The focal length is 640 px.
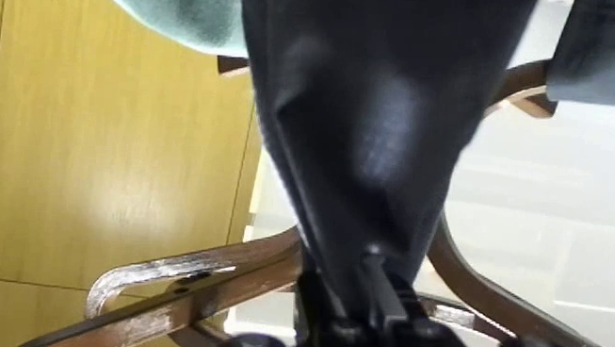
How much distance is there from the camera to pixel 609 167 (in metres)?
3.01

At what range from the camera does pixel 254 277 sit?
0.39m

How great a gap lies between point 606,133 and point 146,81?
6.476 ft

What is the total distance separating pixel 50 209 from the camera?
7.440 ft

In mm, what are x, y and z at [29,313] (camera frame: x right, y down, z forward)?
(-1049, 528, 2300)

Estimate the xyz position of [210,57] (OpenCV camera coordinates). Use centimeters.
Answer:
(-35.8, -42.4, 236.3)

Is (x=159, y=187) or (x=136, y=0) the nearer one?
(x=136, y=0)

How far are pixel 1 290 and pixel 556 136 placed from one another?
2345mm

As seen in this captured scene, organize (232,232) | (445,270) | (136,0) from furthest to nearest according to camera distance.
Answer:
(232,232) > (445,270) > (136,0)

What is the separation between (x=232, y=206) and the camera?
2474 millimetres

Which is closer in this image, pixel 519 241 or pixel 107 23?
pixel 107 23

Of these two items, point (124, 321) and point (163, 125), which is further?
point (163, 125)

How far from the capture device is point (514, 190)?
290.2 centimetres

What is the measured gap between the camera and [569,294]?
3.08 m

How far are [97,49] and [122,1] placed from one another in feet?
6.75

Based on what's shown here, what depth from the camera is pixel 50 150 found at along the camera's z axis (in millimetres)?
2238

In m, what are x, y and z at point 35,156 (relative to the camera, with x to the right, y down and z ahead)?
(-0.979, -0.062, 2.226)

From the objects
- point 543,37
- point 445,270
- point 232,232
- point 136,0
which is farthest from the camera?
point 543,37

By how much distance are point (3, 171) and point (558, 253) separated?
7.767ft

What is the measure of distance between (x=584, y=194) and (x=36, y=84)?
2.33 meters

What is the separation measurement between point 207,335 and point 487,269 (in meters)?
2.73

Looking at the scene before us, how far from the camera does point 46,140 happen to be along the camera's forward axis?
2.23 metres

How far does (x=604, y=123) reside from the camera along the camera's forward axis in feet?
9.72
